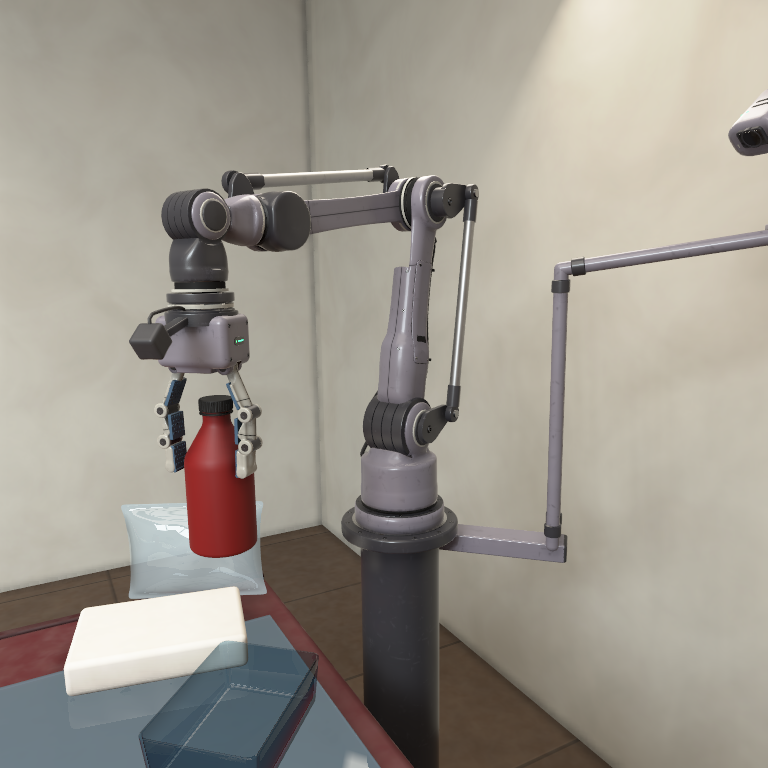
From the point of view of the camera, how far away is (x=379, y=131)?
94.72 inches

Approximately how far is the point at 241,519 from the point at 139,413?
2300mm

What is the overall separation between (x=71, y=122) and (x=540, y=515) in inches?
87.97

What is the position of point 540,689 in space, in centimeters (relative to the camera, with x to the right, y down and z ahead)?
(45.2, 88.2, 189.4)

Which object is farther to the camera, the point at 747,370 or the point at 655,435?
the point at 655,435

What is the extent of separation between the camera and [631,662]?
158.0 cm

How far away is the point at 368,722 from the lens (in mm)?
762

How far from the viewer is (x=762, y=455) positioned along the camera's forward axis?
4.081ft

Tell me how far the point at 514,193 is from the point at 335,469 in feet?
5.51

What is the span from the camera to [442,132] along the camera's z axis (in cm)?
205.8

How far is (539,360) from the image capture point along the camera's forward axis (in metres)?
1.76

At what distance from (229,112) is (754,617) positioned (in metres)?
2.60

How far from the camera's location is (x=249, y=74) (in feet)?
9.18

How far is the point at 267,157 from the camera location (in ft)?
9.47

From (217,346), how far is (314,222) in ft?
0.77

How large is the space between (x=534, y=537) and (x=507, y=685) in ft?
4.23

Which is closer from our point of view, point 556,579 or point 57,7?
point 556,579

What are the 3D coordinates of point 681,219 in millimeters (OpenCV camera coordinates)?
(611, -338, 1348)

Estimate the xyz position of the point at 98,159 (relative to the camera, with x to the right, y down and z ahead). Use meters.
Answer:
(-1.119, -0.880, 2.571)

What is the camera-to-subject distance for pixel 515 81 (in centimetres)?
174.4

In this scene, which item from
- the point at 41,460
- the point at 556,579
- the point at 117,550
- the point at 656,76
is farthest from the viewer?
the point at 117,550

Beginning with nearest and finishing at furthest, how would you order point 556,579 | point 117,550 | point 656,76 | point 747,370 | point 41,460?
point 747,370 → point 656,76 → point 556,579 → point 41,460 → point 117,550
